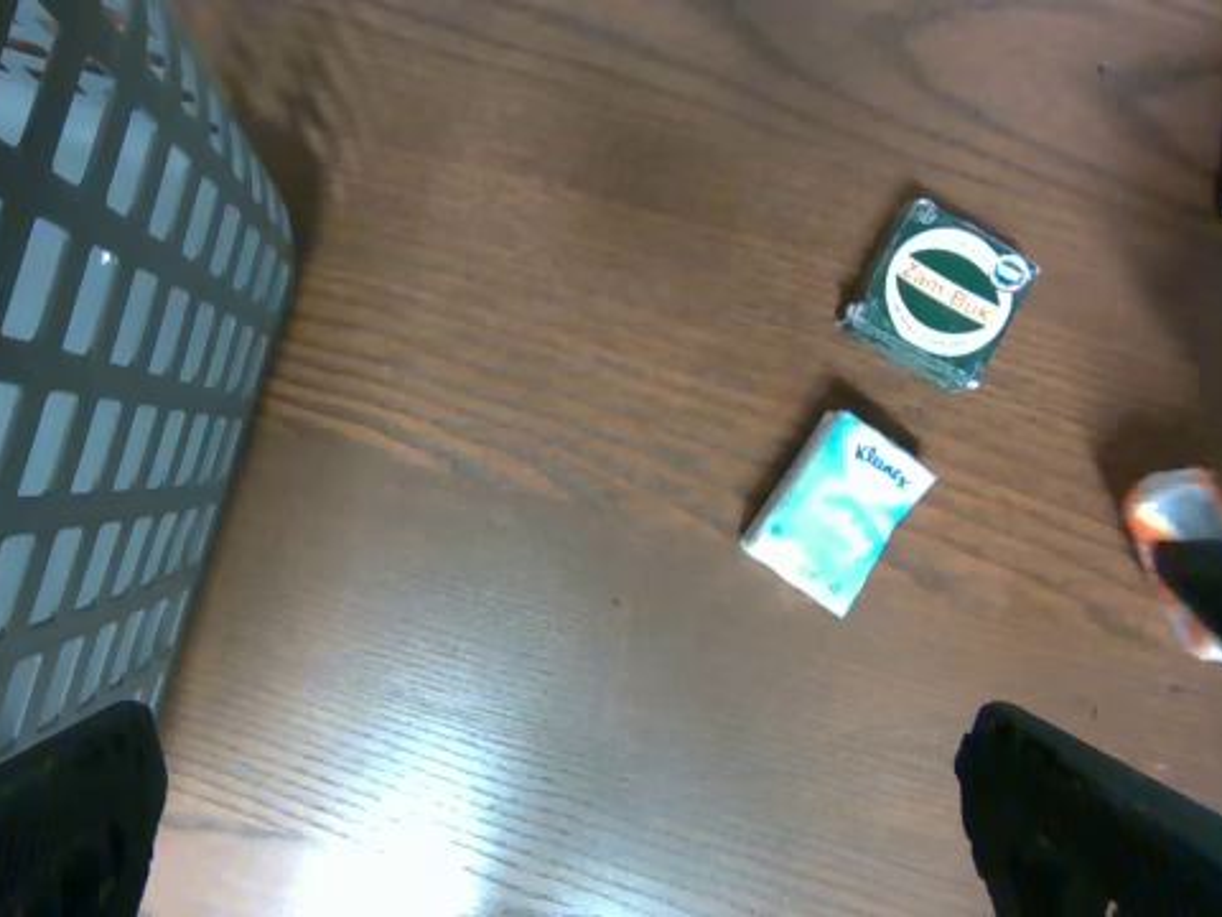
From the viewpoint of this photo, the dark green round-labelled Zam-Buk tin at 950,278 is three hundred fifty-nine millimetres away.
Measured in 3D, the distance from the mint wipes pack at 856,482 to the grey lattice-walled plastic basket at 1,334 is three hundred three millimetres.
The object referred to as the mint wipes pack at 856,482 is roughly seventy-two millimetres long.
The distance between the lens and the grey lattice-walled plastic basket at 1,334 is one hundred seventy-four millimetres.
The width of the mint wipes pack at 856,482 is forty-nine millimetres.
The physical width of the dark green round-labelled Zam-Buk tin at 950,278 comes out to sixty-three millimetres.
